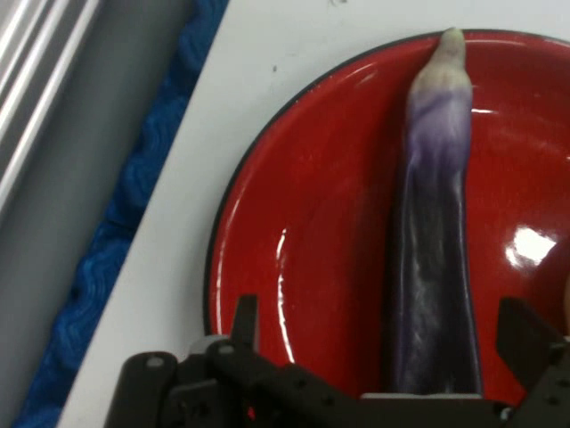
**Kindly provide the distance between the spot at (x=355, y=114) and the spot at (x=446, y=267). Measure in mm. Roughly is fine.**
92 millimetres

**distance the spot at (x=271, y=74) and the spot at (x=301, y=42)
Measure in mm. Roughly is fine.**
27 millimetres

**I'm checking: the spot at (x=435, y=238) further than 500 millimetres from the camera?**
no

**quick check: the spot at (x=301, y=42) or the spot at (x=419, y=321) closer to cam?**
the spot at (x=419, y=321)

**Measure the spot at (x=435, y=238) to the spot at (x=310, y=308), straight line. Measure in mm. Roughly is fine.**
72 millimetres

**Tell me the distance from the viewpoint to the spot at (x=271, y=74). Measure in mm. Roughly is fine.**
311 millimetres

**If I'm looking through this camera, how far away is the spot at (x=310, y=308)? Measure in mm. Roughly is fine.**
275 millimetres

